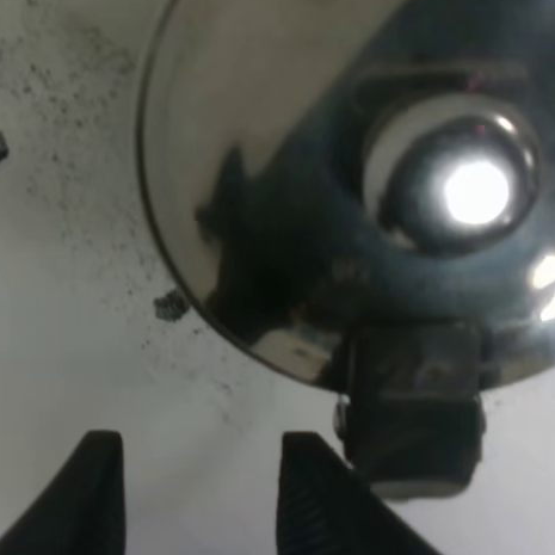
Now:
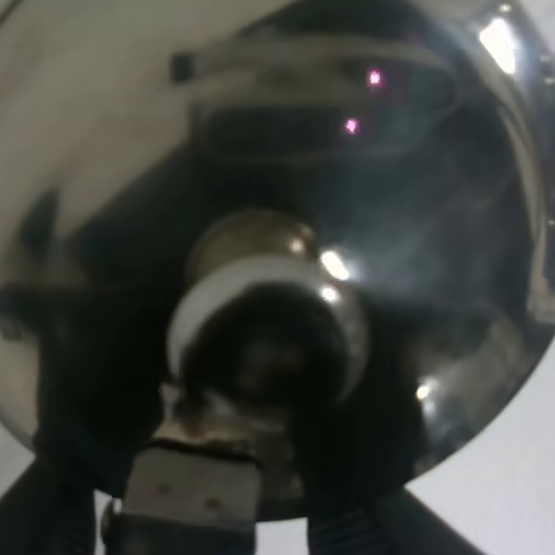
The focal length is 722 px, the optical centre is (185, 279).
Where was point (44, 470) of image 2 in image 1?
on the gripper
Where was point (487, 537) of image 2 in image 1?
out of view
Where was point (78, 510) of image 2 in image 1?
on the gripper
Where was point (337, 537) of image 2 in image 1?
on the gripper
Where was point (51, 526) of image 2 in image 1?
on the gripper
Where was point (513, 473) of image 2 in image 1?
out of view
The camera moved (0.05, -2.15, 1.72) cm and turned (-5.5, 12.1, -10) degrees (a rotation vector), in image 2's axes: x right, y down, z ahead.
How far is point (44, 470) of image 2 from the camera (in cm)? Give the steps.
Same point in image 1: it moves with the camera, so can't triangulate
Estimated depth ≈ 10.3 cm
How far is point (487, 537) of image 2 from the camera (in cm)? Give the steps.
Same point in image 1: out of view, so can't triangulate
Estimated depth ≈ 17.9 cm
